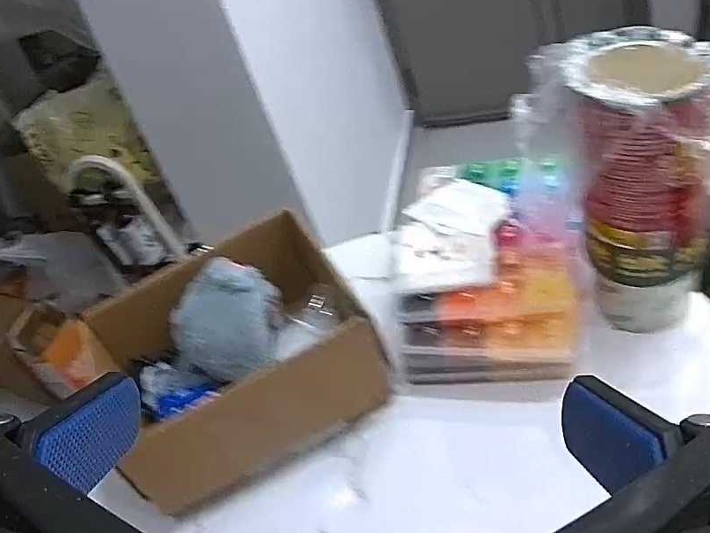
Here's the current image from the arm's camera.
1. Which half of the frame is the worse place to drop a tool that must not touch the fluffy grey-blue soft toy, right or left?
left
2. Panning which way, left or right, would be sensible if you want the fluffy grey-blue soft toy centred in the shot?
left
